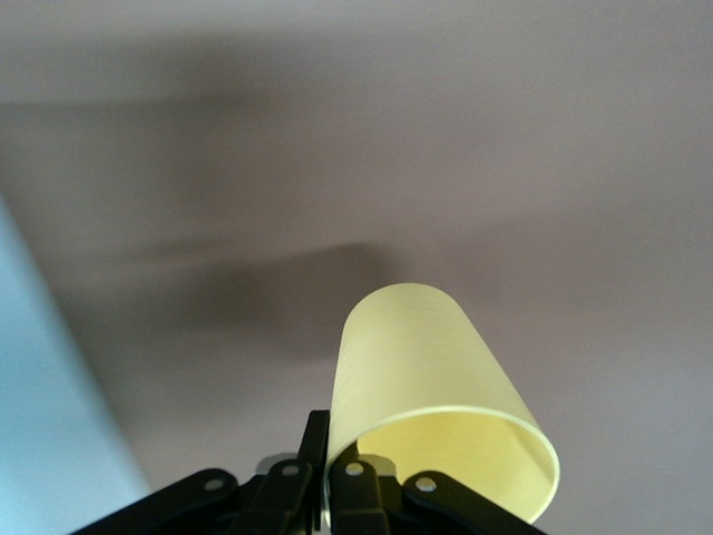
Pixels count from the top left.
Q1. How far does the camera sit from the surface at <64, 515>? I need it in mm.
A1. The camera is 325mm from the surface at <64, 515>.

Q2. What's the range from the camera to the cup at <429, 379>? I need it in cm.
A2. 13.3cm or so.

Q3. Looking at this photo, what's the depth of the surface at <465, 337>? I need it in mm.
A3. It's about 168mm away.

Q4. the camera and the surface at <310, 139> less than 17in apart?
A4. yes

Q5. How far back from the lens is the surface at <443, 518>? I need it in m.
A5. The surface at <443, 518> sits about 0.098m away.

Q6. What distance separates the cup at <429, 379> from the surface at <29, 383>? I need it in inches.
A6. ~10.1in

